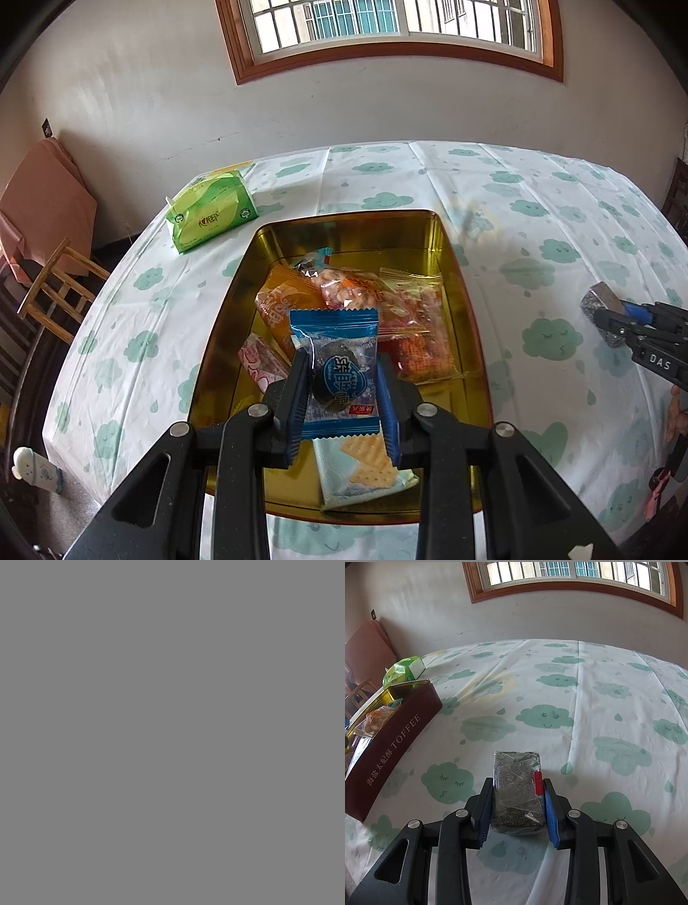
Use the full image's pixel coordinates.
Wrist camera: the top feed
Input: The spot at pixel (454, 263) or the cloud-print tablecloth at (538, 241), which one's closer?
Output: The spot at pixel (454, 263).
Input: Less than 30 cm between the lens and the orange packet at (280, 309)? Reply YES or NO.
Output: YES.
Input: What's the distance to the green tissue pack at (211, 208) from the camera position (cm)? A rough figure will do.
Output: About 33 cm.
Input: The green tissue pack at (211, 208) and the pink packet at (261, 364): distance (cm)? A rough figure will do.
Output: About 26 cm.
